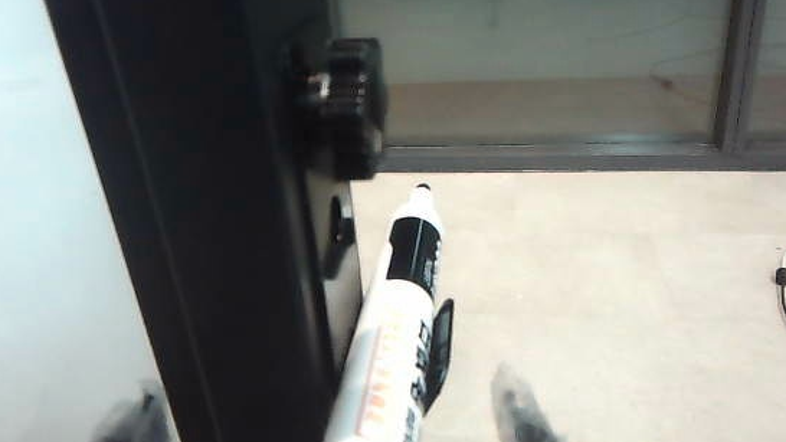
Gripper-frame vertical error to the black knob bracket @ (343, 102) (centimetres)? up by 3.8 centimetres
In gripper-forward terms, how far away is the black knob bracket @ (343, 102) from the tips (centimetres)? roughly 2.3 centimetres
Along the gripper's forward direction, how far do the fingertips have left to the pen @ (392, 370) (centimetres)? roughly 1.3 centimetres
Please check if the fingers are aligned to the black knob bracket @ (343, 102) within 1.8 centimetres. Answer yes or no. no
